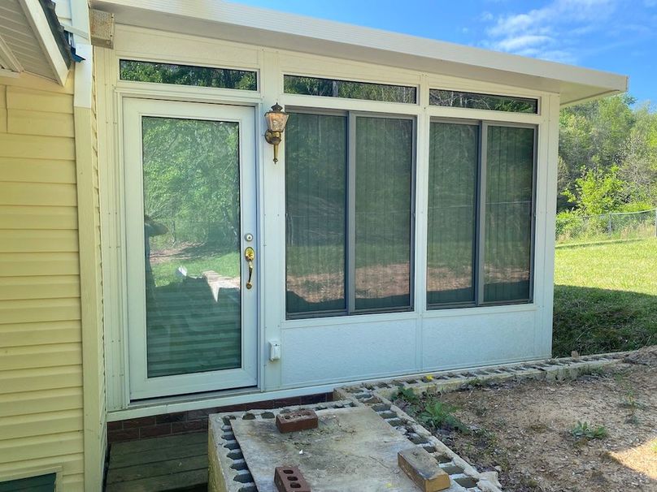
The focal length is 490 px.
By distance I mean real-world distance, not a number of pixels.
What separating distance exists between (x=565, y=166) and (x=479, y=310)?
2382 cm

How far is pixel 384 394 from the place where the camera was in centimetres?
309

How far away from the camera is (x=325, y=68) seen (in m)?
3.22

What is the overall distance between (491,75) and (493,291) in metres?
1.65

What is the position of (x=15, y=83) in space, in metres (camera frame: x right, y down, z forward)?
(-1.33, -0.69, 2.06)

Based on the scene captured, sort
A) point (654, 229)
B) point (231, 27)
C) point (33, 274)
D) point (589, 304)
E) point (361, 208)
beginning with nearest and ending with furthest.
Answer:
1. point (33, 274)
2. point (231, 27)
3. point (361, 208)
4. point (589, 304)
5. point (654, 229)

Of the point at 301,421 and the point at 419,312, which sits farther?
the point at 419,312

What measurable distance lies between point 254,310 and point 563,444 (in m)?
1.93

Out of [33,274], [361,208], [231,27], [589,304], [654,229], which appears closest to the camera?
[33,274]

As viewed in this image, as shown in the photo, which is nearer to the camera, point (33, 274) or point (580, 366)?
point (33, 274)

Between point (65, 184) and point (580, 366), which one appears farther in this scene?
point (580, 366)

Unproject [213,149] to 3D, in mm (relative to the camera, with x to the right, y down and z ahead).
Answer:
(-717, -601, 3027)

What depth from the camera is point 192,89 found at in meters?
2.89

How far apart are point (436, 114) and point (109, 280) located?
8.12 feet

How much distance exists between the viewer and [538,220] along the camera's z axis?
13.0ft

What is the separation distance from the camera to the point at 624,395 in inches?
126

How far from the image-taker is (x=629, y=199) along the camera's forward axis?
2191 cm

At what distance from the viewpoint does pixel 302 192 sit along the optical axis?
129 inches

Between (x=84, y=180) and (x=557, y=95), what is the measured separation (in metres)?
3.57

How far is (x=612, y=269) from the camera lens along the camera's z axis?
8.77 meters

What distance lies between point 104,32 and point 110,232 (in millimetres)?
1065

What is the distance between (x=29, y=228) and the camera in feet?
7.02

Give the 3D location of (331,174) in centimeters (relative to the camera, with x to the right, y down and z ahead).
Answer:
(2, -50, 334)
